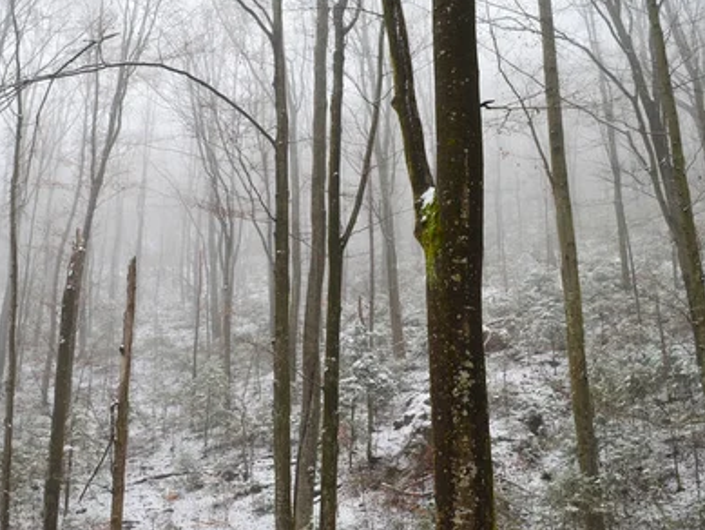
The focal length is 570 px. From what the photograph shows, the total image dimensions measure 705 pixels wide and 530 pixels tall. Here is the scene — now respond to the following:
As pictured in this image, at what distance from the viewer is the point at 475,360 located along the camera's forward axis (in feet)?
7.02

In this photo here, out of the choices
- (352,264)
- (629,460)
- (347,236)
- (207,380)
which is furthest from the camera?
(352,264)

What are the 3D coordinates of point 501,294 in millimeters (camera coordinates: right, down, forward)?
(4650, 950, 18472)

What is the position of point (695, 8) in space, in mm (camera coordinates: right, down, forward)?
(10658, -8041, 18870)

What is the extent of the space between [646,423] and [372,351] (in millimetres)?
4754

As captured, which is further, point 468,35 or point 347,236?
point 347,236

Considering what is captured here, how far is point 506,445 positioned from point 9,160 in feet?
81.2

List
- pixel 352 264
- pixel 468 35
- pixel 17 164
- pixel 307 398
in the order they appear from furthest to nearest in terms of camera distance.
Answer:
pixel 352 264, pixel 17 164, pixel 307 398, pixel 468 35

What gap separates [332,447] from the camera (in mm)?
4200

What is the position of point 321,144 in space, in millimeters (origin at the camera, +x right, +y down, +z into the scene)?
(-476, -1790, 8430)

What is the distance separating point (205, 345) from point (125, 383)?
49.9 feet

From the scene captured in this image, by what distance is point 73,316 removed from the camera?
27.3ft

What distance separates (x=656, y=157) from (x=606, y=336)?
4.44m

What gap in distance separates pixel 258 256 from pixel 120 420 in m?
34.3

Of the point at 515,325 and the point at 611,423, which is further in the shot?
the point at 515,325

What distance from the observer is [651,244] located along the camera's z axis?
904 inches

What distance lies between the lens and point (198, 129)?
1472 centimetres

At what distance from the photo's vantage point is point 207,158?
15.5 meters

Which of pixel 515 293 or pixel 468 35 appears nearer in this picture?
pixel 468 35

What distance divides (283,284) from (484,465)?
2700 mm

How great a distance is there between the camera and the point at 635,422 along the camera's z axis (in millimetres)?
9442

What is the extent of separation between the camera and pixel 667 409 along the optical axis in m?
9.70

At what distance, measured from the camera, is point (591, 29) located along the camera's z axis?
65.1 ft
